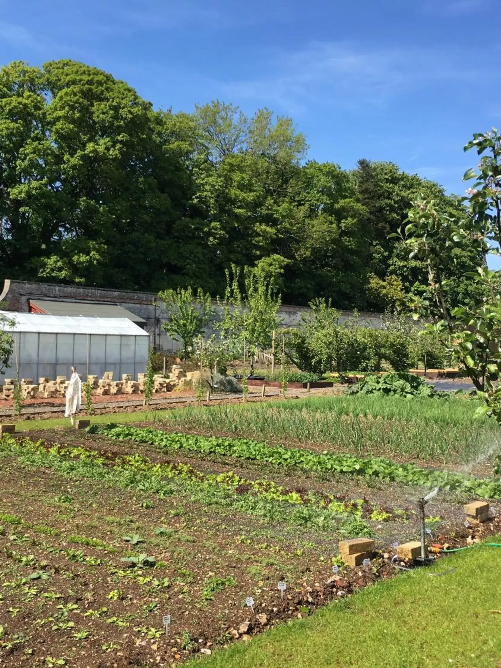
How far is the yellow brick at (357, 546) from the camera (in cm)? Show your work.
Endpoints: (338, 548), (375, 544)
Actual span ≈ 34.4 cm
Apparent span = √((375 - 338)² + (548 - 544)²) = 37 px
Focal length ≈ 640 px
Depth = focal length · actual span / apparent span = 640 · 34.4 / 37 = 595.0 cm
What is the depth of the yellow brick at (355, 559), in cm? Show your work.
Endpoints: (341, 557), (374, 555)
Actual span ≈ 30.8 cm
Apparent span = √((374 - 341)² + (557 - 555)²) = 33 px
Depth = focal length · actual span / apparent span = 640 · 30.8 / 33 = 597.3 cm
